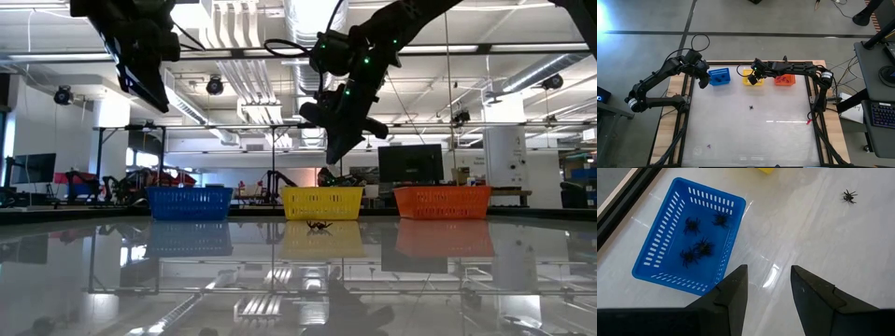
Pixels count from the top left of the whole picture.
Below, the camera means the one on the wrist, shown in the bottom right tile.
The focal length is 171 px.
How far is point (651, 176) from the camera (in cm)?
30.0
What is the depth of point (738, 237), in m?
0.31
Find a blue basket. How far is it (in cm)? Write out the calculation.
Pixel: (663, 229)
Opposite edges: (673, 287), (706, 186)
Apparent size = √((706 - 673)² + (287 - 186)²) = 106 px
True size ≈ 15.3 cm
Depth = focal length · true size / apparent size = 171 · 15.3 / 106 = 24.7 cm
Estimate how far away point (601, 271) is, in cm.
26.2
